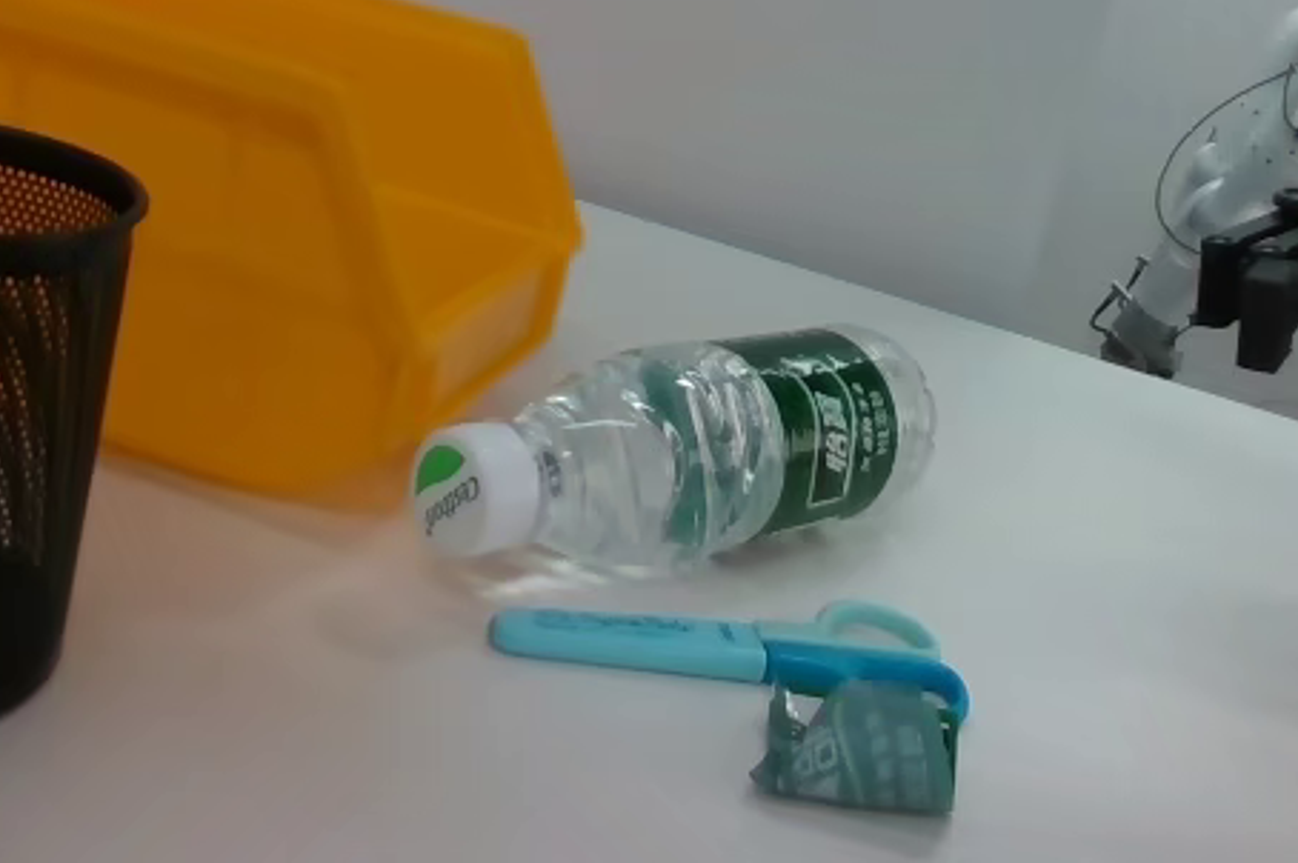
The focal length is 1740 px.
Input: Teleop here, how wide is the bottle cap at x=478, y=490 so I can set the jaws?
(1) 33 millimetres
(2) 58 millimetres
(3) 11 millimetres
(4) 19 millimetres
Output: 1
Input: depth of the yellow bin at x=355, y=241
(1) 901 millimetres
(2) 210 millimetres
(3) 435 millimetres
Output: 3
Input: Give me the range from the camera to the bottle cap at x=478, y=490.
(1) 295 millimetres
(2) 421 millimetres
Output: 2
